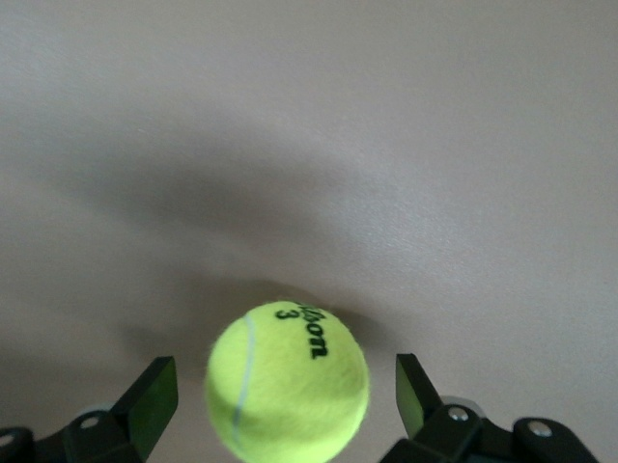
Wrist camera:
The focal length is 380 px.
1. Is the surface at (133, 436) out past 30 centimetres from the camera? Write 1 for yes and 0 for no.
0
2. Which is closest to the camera between the surface at (580, 312) and the surface at (233, 433)?
The surface at (233, 433).
3. What is the depth value of the surface at (485, 197) in cm? No need to be exact. Don't use digits.
Nineteen centimetres.
4. How far away does the surface at (174, 142) sit from the point where this was shot in cm? No need to be exact. Don't use digits.
Eighteen centimetres.
5. Work out how far the surface at (554, 376) is from the camera's viewpoint. [cm] No need to be exact. Don't use digits.
Twenty centimetres.
6. Taking depth into account, what's the distance between the surface at (174, 142) and the surface at (233, 433) in cm? No need to be exact. Don't use digits.
Thirteen centimetres.
